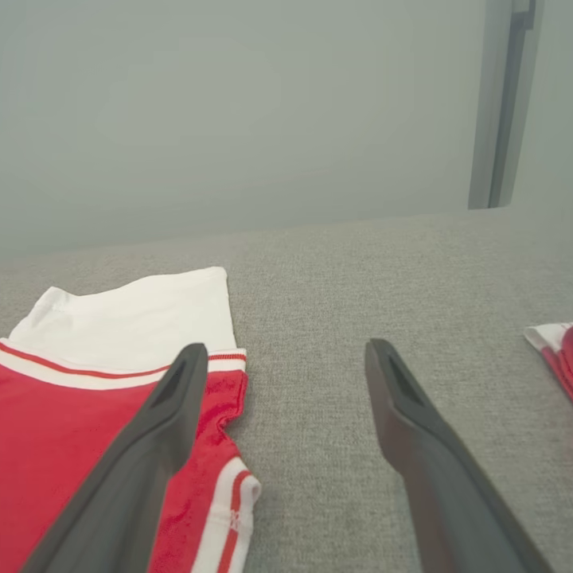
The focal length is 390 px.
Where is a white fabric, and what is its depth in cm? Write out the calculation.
Pixel: (119, 329)
Opposite edges: (10, 340), (229, 312)
Apparent size = √((229 - 10)² + (340 - 312)²) = 221 px
True size ≈ 14.1 cm
Depth = focal length × true size / apparent size = 390 × 14.1 / 221 = 24.9 cm
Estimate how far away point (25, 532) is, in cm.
13.8
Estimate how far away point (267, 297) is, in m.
0.244
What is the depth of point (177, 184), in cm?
62.0
